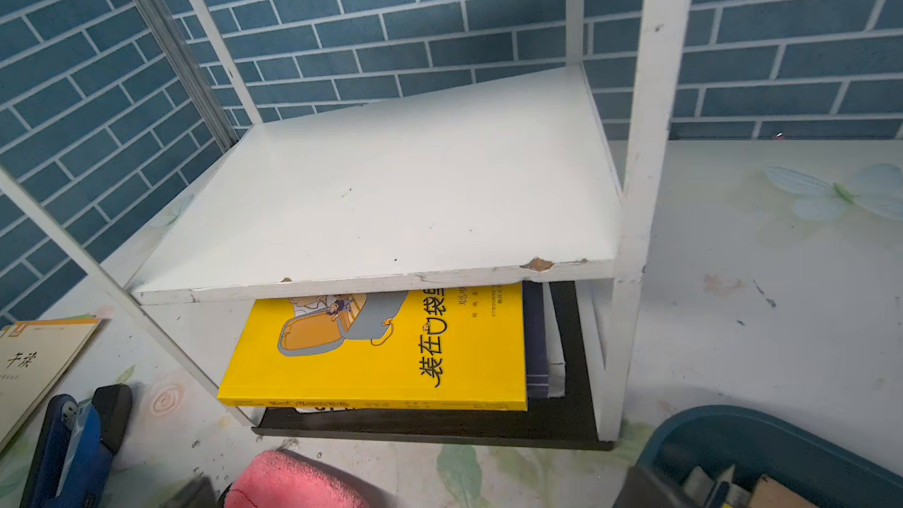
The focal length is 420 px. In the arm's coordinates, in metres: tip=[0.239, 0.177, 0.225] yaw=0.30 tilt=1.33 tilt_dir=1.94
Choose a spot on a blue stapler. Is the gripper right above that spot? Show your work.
Blue stapler: at (83, 431)
Spot straight below the gripper: below the image
Offset right in the image ≈ -0.362 m
Offset up in the image ≈ 0.146 m
Image right, in the arm's axes = (cos(yaw), sin(yaw)) = (cos(0.30), sin(0.30)) = (0.955, 0.296)
Image up, in the arm's axes = (-sin(yaw), cos(yaw)) = (-0.296, 0.955)
Move = offset right * image right + offset up * image up = -0.362 * (0.955, 0.296) + 0.146 * (-0.296, 0.955) = (-0.389, 0.032) m
Goal = tip + move = (0.239, 0.177) + (-0.389, 0.032) = (-0.150, 0.209) m
Length of the move = sqrt((-0.389)^2 + 0.032^2) = 0.390 m
Lined up (within 0.02 m)? 0.390 >= 0.02, so no
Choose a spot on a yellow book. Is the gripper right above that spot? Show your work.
Yellow book: at (425, 349)
Spot straight below the gripper: below the image
Offset right in the image ≈ -0.024 m
Offset up in the image ≈ 0.126 m
Image right, in the arm's axes = (cos(yaw), sin(yaw)) = (cos(0.30), sin(0.30)) = (0.955, 0.296)
Image up, in the arm's axes = (-sin(yaw), cos(yaw)) = (-0.296, 0.955)
Move = offset right * image right + offset up * image up = -0.024 * (0.955, 0.296) + 0.126 * (-0.296, 0.955) = (-0.060, 0.113) m
Goal = tip + move = (0.239, 0.177) + (-0.060, 0.113) = (0.179, 0.290) m
Length of the move = sqrt((-0.060)^2 + 0.113^2) = 0.128 m
Lined up (within 0.02 m)? 0.128 >= 0.02, so no
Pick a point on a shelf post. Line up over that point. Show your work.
Shelf post: at (652, 122)
Spot straight below the gripper: below the image
Offset right in the image ≈ 0.084 m
Offset up in the image ≈ 0.089 m
Image right, in the arm's axes = (cos(yaw), sin(yaw)) = (cos(0.30), sin(0.30)) = (0.955, 0.296)
Image up, in the arm's axes = (-sin(yaw), cos(yaw)) = (-0.296, 0.955)
Move = offset right * image right + offset up * image up = 0.084 * (0.955, 0.296) + 0.089 * (-0.296, 0.955) = (0.054, 0.110) m
Goal = tip + move = (0.239, 0.177) + (0.054, 0.110) = (0.293, 0.287) m
Length of the move = sqrt(0.054^2 + 0.110^2) = 0.123 m
Lined up before the move (within 0.02 m)? 0.123 >= 0.02, so no
